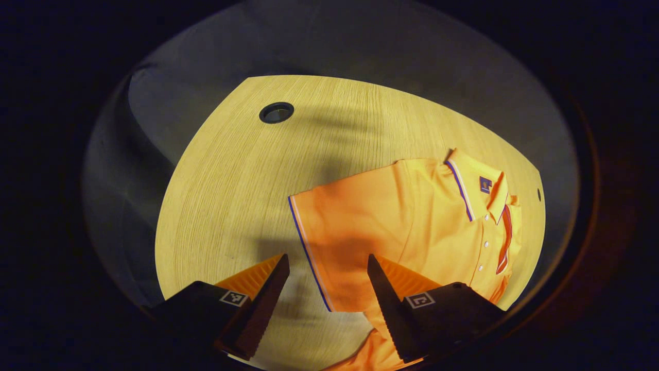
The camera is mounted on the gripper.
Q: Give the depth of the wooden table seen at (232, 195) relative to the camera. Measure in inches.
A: 7.0 in
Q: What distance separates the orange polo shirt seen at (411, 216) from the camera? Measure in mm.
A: 169 mm
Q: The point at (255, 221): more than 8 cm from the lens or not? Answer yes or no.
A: yes
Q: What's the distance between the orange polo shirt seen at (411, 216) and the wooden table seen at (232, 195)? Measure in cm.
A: 21.5 cm
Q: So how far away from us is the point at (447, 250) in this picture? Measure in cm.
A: 14.3 cm
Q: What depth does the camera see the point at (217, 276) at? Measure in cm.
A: 14.3 cm
